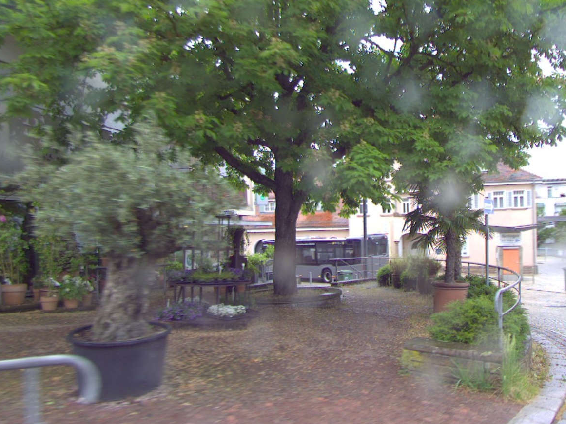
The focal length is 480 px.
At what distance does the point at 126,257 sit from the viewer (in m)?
4.72

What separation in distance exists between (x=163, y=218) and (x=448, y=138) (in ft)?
13.6

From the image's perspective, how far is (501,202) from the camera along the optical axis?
122ft

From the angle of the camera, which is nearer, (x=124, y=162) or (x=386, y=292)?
(x=124, y=162)

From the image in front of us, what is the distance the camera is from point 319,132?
7.14 m

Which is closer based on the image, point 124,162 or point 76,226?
point 124,162

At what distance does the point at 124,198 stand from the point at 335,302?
21.3 ft

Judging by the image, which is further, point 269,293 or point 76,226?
point 269,293

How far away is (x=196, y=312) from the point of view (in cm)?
753

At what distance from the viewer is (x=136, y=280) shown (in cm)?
479

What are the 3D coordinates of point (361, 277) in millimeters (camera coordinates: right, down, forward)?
(3049, 2446, 18311)

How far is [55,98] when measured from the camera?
1013cm

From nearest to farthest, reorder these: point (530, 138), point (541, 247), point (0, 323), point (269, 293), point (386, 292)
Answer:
1. point (0, 323)
2. point (530, 138)
3. point (269, 293)
4. point (386, 292)
5. point (541, 247)

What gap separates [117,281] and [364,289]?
34.1ft

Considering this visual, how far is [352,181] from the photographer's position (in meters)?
6.16

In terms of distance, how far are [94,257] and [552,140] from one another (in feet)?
32.2

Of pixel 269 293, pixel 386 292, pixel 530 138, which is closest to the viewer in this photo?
pixel 530 138

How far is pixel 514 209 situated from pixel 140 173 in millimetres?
37927

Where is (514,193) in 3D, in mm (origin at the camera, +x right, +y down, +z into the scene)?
(18625, -1512, 37020)

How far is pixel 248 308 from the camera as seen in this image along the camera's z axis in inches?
307

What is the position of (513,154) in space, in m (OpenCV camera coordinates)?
(6.24, -1.52, 12.49)

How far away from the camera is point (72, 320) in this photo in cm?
734

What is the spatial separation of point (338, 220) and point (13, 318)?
38.6m
